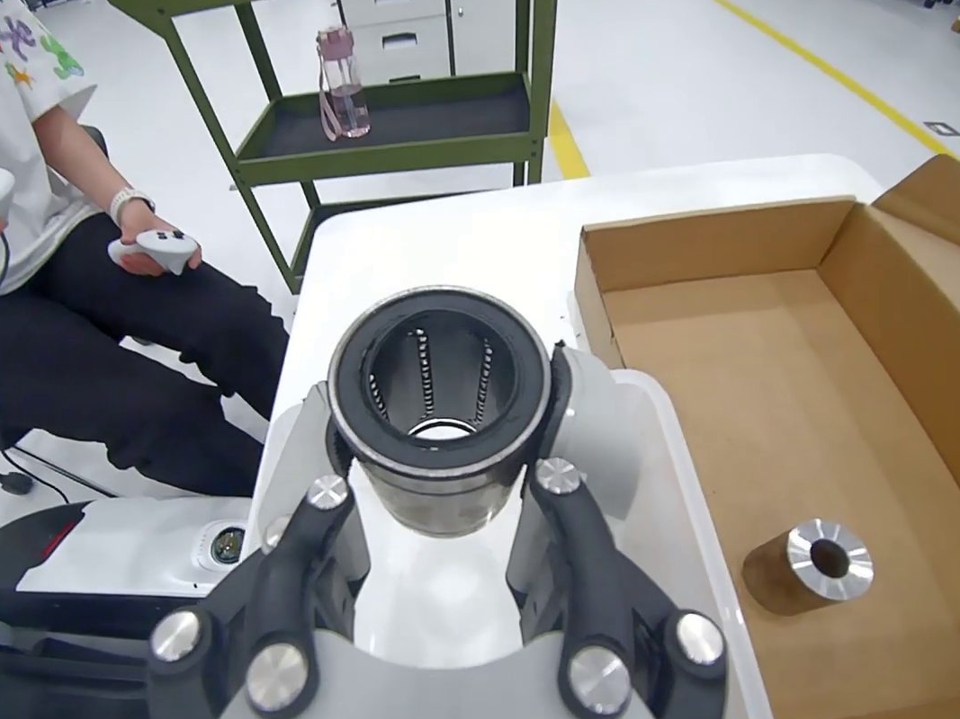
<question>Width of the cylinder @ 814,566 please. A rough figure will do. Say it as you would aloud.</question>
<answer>four centimetres</answer>
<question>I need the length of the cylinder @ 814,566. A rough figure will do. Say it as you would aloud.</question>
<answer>six centimetres</answer>
